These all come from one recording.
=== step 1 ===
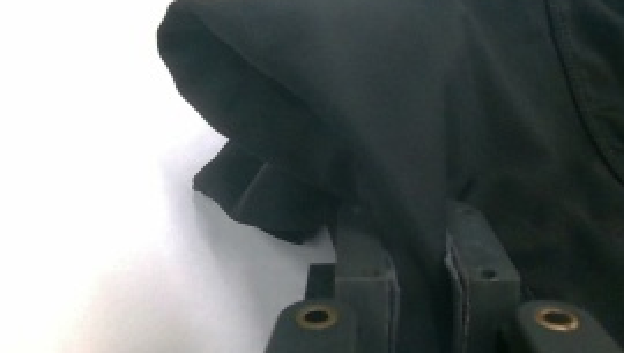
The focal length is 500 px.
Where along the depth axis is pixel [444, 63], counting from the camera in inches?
4.3
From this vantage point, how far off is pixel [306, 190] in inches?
4.6
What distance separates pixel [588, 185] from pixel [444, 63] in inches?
3.0
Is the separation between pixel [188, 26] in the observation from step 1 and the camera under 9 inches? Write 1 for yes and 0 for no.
1
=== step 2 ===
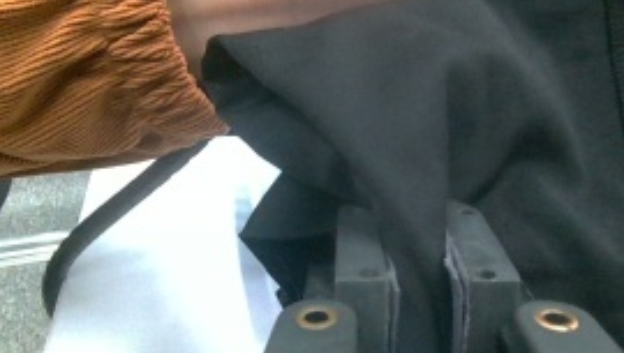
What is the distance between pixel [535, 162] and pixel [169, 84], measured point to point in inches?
4.4
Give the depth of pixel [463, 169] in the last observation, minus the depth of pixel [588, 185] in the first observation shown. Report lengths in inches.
-1.2
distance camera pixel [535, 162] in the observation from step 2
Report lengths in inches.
5.0
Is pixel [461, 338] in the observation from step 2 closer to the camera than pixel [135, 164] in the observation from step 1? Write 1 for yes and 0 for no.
1
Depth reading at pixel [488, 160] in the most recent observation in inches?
4.8
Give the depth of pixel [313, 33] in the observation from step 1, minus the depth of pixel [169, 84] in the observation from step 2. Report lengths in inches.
-2.6
